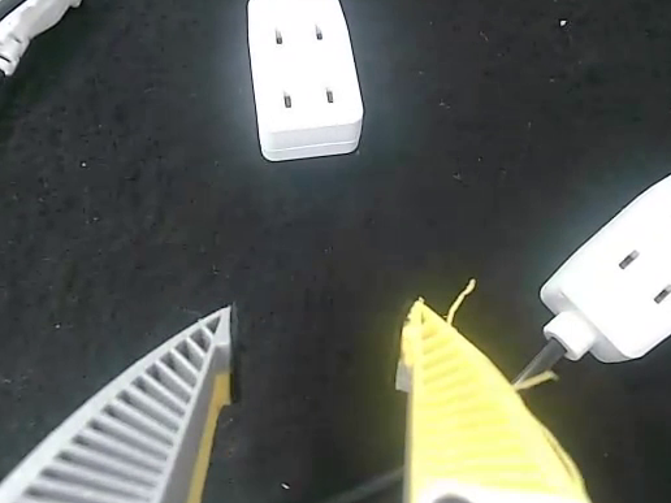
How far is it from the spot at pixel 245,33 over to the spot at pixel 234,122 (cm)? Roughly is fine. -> Roughly 3 centimetres.
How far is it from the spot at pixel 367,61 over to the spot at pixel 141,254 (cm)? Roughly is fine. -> Roughly 10 centimetres.
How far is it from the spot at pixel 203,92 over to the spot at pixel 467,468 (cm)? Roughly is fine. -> Roughly 14 centimetres.
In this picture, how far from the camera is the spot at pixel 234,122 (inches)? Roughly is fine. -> Roughly 7 inches from the viewpoint.
